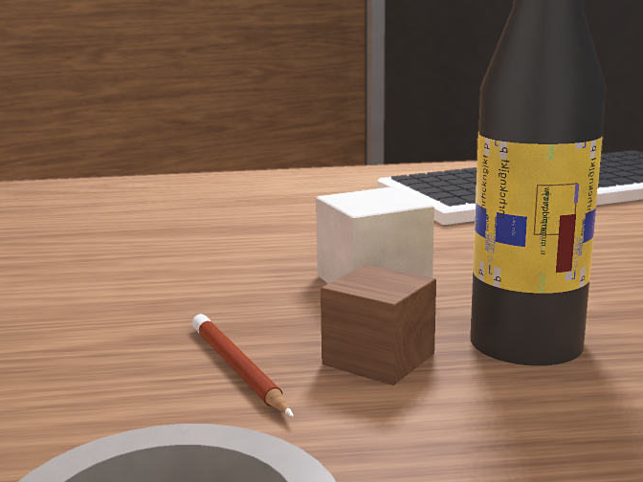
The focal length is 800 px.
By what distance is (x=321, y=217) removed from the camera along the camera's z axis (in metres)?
0.528

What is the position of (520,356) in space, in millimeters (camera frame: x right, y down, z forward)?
(102, 59, 416)

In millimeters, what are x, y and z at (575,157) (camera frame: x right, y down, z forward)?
(121, -40, 385)

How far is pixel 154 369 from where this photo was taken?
41.7cm

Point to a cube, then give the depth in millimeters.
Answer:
(373, 232), 493 millimeters

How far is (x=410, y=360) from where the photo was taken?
0.408 meters

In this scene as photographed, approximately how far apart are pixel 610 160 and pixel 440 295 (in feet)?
1.272

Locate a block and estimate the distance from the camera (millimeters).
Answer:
[378,322], 392 millimeters

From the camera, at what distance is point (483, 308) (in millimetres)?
424

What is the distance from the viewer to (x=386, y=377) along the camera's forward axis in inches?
15.67

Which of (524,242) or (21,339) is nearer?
(524,242)

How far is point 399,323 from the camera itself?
1.283 feet

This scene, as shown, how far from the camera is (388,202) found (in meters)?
0.515

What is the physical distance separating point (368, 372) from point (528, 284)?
0.091m

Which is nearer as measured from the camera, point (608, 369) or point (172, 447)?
point (172, 447)

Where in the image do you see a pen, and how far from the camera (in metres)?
[241,364], 0.402 metres

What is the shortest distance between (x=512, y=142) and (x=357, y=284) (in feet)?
0.340

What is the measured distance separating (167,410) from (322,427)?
0.075 metres

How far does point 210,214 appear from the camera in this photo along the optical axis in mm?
709

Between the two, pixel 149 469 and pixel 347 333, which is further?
pixel 347 333
